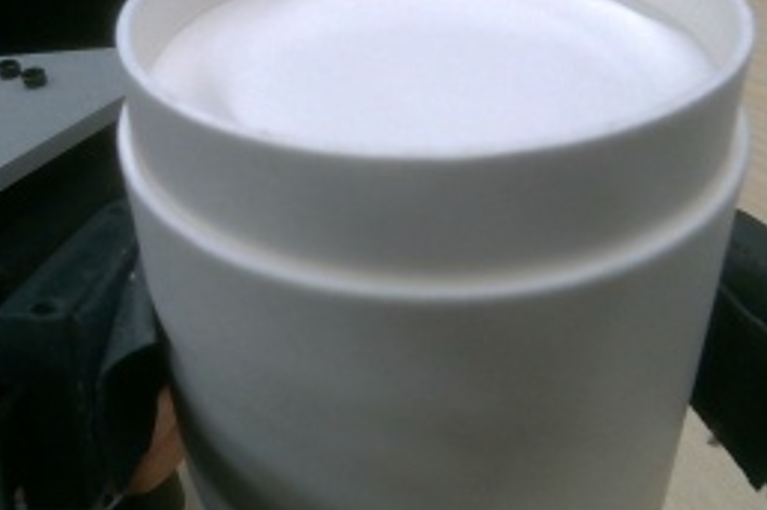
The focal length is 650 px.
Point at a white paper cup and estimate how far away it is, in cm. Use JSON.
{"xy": [434, 302], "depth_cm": 4.9}
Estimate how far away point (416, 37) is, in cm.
7.4
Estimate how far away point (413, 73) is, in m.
0.069
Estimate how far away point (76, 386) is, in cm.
6.5
